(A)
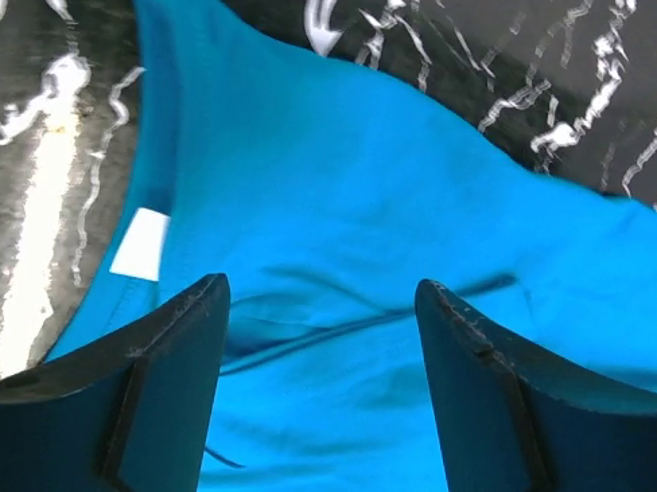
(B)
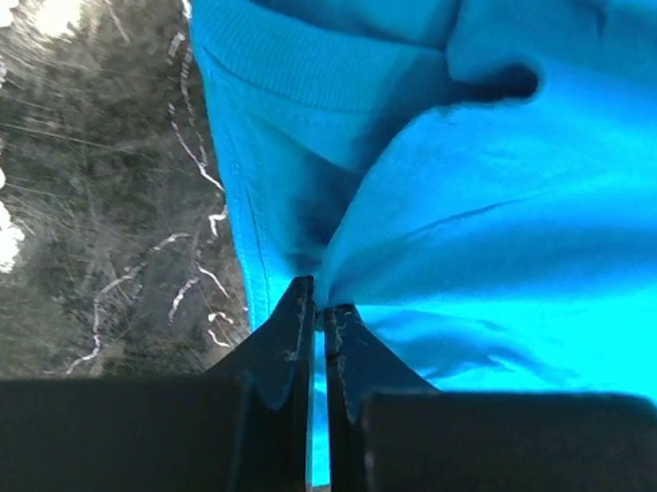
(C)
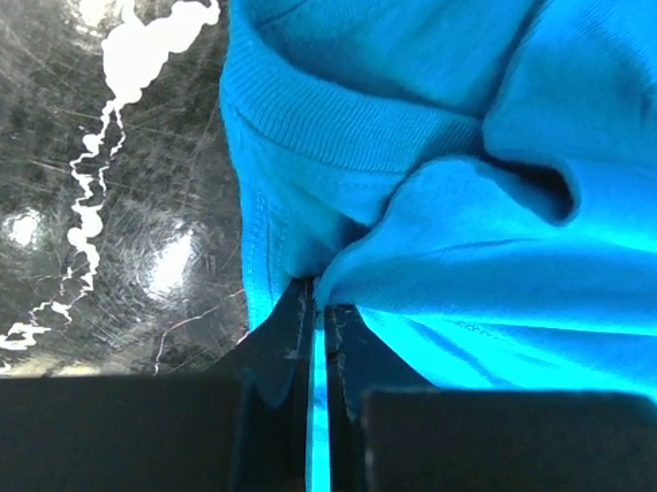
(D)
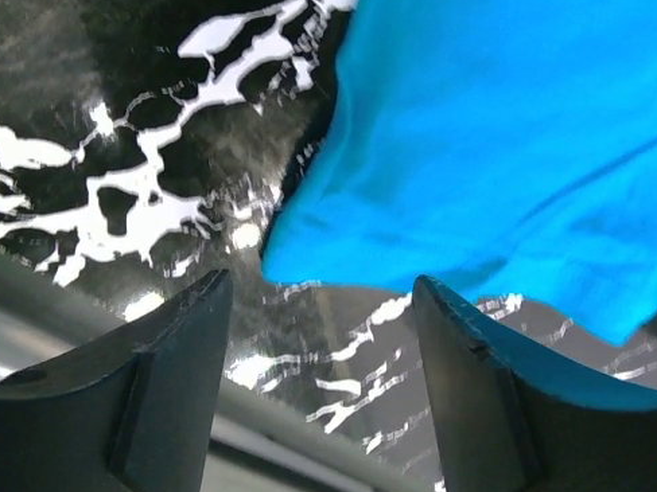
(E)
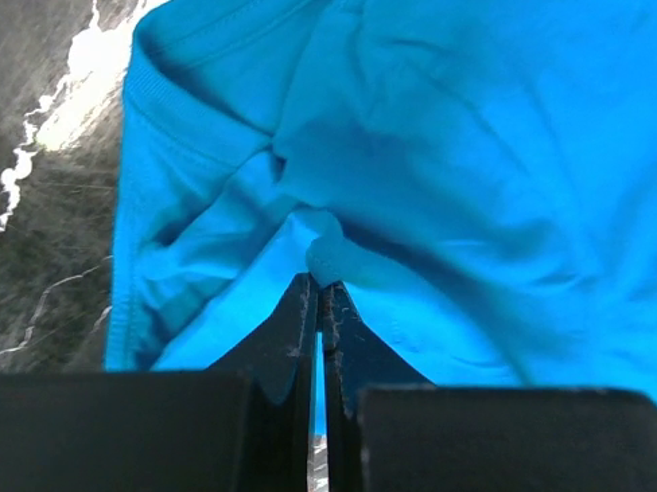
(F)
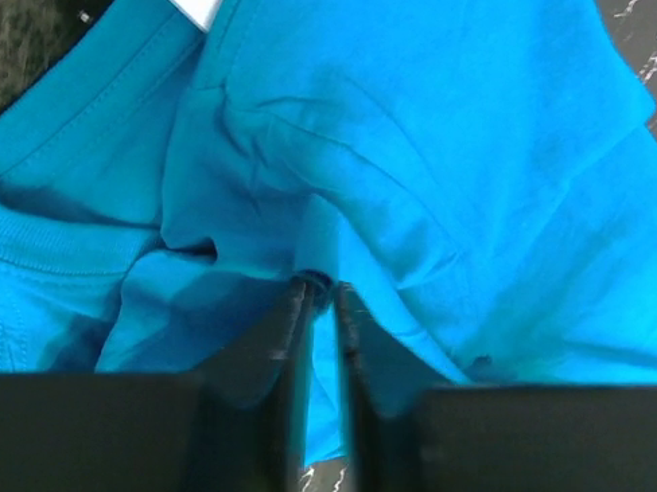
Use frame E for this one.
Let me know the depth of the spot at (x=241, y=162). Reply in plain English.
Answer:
I'd say 17.4 cm.
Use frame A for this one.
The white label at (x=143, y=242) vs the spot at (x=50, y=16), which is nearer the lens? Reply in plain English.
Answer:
The spot at (x=50, y=16) sits closer.
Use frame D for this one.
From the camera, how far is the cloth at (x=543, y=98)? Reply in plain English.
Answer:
It's roughly 14.3 cm from the lens.
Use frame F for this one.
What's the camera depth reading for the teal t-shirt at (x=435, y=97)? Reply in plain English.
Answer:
I'd estimate 18.2 cm.
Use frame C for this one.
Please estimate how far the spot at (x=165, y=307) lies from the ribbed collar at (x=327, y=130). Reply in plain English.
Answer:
About 8.7 cm, straight-line.
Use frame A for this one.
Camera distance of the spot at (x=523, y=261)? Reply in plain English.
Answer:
Maybe 23.8 cm.
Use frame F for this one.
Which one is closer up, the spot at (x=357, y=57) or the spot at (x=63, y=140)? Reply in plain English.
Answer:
The spot at (x=63, y=140) is closer to the camera.
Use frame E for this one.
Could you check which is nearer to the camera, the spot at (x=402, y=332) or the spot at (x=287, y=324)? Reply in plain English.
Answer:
The spot at (x=287, y=324).
